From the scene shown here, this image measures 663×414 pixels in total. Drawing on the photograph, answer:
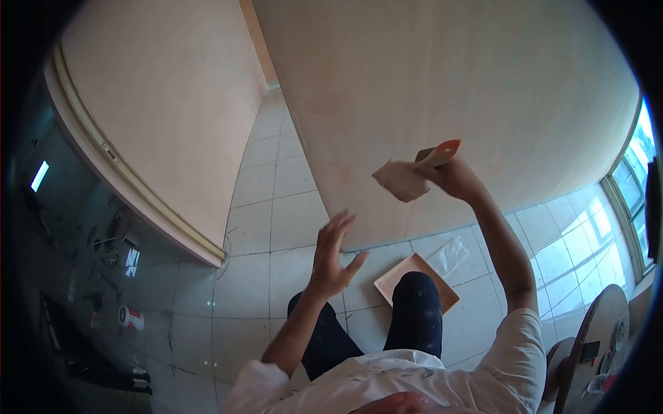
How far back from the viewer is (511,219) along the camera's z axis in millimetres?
1000

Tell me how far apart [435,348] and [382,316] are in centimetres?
37.6

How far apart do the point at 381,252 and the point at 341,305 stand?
32.9cm

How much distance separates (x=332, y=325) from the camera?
24.07 inches

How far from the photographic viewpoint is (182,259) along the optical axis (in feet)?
3.795

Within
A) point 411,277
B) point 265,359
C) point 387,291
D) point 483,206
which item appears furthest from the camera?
point 387,291

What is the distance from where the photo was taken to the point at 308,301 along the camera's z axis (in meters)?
0.387

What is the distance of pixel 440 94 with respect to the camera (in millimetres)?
421

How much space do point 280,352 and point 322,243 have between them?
0.272 meters

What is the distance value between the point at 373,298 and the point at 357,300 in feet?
0.245

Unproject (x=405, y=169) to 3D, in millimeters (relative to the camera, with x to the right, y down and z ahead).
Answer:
(116, -70, 347)

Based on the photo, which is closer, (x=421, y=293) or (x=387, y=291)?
(x=421, y=293)

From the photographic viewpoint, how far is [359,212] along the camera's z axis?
79.1cm

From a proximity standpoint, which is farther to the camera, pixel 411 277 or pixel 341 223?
pixel 411 277

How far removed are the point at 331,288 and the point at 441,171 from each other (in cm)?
28.8

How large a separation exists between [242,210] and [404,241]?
3.459ft

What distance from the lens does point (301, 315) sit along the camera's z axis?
1.270 feet

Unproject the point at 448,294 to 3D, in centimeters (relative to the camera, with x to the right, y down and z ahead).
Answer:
(56.0, 42.5, 90.4)

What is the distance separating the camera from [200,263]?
1158mm

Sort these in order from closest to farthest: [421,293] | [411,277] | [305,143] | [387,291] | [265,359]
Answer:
[265,359], [305,143], [421,293], [411,277], [387,291]

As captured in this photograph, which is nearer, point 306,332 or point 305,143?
point 306,332

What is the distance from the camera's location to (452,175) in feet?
1.014

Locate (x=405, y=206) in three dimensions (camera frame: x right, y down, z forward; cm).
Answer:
(28.6, -1.5, 86.4)
